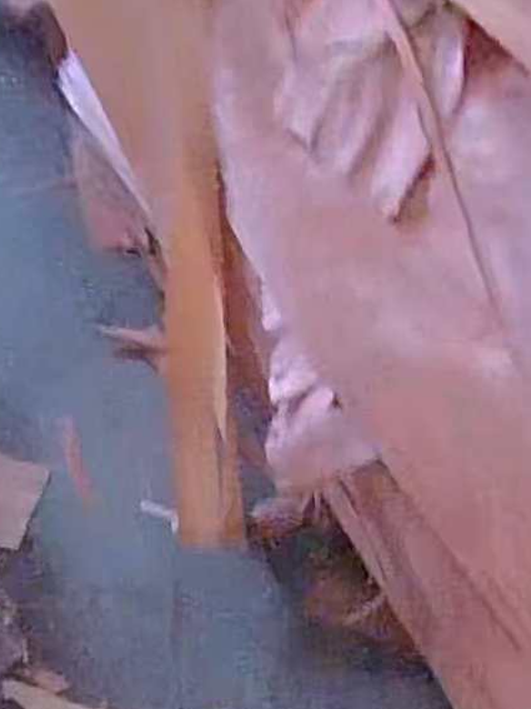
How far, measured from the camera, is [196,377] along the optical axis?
1.13 meters

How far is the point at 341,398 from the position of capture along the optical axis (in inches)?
39.08

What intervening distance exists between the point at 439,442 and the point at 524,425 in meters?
0.09

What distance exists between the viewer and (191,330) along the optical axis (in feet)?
3.66

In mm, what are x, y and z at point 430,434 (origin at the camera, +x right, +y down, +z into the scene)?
(182, 94, 965)

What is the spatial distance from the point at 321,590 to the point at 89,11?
0.79m

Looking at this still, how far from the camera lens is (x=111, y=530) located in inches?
48.09

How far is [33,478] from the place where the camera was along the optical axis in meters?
1.21

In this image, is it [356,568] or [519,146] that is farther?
[356,568]

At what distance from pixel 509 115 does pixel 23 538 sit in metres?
0.81

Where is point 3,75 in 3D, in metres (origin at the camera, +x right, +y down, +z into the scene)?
(-0.390, -0.395, 1.392)

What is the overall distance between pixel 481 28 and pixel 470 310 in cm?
27.1

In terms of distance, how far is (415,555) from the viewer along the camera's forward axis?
1000 mm

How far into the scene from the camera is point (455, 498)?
955mm

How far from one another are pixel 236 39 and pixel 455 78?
241 millimetres

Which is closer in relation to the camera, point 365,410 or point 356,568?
point 365,410

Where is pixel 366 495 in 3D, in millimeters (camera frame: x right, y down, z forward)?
(120, 171, 1016)

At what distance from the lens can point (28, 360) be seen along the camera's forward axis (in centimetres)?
125.2

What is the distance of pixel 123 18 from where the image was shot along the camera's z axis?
108.9cm

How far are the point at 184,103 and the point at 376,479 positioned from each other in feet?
1.57
